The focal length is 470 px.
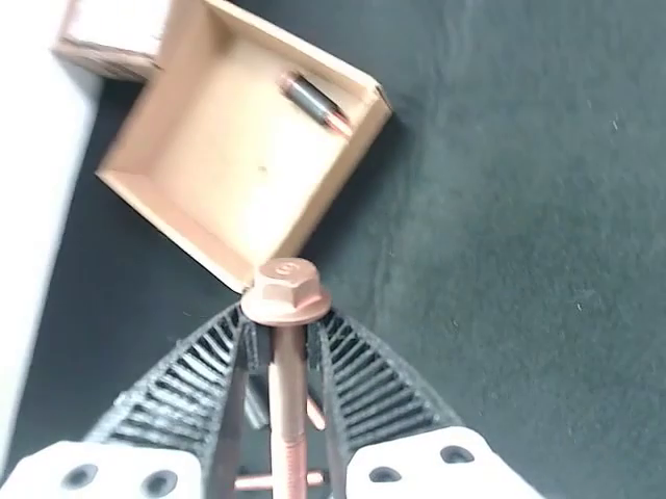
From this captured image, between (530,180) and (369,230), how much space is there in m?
0.102

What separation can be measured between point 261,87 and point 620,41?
0.233 metres

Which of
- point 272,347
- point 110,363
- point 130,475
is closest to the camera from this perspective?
point 130,475

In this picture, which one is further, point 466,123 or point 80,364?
point 80,364

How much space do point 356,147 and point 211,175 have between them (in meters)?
0.115

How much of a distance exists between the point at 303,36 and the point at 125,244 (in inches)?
8.42

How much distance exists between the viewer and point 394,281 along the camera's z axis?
30.4cm

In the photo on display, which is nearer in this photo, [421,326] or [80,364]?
[421,326]

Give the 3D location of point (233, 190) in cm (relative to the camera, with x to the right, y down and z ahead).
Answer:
(-6.6, -3.8, 34.9)

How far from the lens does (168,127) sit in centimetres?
36.6

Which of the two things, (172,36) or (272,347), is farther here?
(172,36)

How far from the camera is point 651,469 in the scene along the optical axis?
0.798 ft

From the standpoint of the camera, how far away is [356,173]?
32.4cm

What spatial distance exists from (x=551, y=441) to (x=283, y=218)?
0.692 ft

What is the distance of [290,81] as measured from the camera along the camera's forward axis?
1.077 feet

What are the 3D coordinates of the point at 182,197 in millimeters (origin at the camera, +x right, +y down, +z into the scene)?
(-108, -35, 362)

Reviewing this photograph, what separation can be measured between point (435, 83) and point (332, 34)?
0.087 metres

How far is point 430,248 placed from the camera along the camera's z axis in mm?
299

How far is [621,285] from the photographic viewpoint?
0.855 feet

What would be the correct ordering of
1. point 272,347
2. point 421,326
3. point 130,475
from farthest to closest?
point 421,326 > point 272,347 > point 130,475

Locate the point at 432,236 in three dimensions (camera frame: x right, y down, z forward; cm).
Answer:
(6.9, -0.4, 30.0)

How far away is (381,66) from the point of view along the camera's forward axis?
0.328 m

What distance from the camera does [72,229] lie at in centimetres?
40.5
